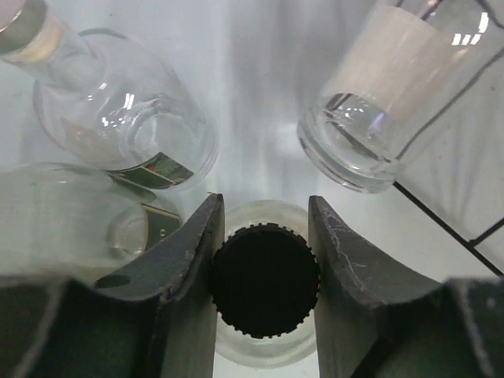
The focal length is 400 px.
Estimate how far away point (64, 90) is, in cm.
21.6
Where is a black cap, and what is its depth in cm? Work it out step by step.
Position in the image: (266, 270)
Edge pixels: (265, 224), (265, 337)
Span in pixels = 337 - 224 = 113 px
Real span: about 2.8 cm
Depth = focal length * real span / span in pixels = 400 * 2.8 / 113 = 9.9 cm
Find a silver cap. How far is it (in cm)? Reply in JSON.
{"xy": [0, 8], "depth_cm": 16.2}
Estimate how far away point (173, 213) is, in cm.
33.4
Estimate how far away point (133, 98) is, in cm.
24.7
